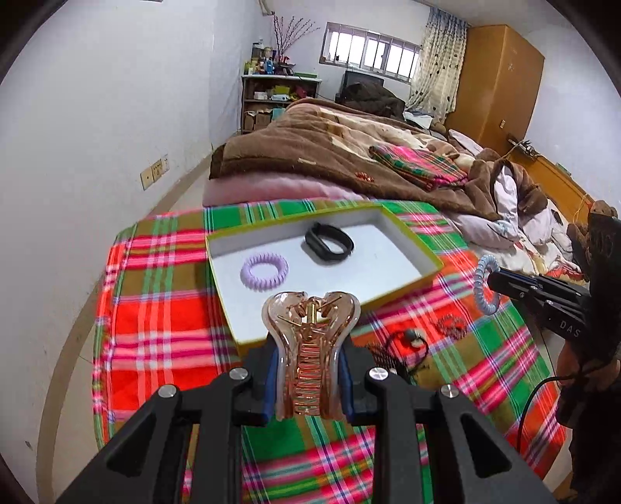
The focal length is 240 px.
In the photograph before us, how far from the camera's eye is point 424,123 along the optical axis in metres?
1.945

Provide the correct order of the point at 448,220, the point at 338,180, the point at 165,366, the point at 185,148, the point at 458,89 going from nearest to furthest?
the point at 165,366 → the point at 338,180 → the point at 448,220 → the point at 185,148 → the point at 458,89

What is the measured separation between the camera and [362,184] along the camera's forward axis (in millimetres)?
532

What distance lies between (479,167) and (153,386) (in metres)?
1.197

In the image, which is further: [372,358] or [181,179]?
[181,179]

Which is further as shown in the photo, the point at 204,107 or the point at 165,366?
the point at 204,107

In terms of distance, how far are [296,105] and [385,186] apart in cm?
118.1

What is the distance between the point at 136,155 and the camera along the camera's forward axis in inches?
30.55

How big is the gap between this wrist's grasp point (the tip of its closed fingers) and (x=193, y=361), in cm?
13.4

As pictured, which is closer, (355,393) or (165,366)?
(355,393)

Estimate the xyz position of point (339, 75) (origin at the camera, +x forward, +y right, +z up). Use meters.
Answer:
(1.923, 0.343, 2.045)

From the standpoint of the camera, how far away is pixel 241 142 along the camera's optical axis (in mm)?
504

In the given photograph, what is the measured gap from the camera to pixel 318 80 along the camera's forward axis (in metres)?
1.664

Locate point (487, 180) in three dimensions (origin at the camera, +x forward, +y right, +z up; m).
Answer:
(0.735, 0.750, 0.359)

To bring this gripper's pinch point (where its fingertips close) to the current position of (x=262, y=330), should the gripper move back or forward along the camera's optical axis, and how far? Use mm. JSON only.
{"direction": "forward", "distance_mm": 100}

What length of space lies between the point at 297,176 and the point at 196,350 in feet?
1.341

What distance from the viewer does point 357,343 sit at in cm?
23.6

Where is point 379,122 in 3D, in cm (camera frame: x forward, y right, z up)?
(146.5, 53.0, 106.0)

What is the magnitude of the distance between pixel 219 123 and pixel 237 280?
1.828 metres

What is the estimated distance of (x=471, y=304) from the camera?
0.287 m

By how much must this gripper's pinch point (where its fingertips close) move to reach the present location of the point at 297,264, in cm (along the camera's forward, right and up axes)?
(16.8, -1.1, 3.8)

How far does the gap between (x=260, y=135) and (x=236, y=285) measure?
461 mm

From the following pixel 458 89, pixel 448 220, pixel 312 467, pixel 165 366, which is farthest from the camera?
pixel 458 89

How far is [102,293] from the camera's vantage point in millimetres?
219

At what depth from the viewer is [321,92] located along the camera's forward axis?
2.054m

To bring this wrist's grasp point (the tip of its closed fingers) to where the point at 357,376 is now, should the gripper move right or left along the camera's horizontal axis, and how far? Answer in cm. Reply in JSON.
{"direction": "right", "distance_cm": 1.9}

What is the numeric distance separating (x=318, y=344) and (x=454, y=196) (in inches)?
30.55
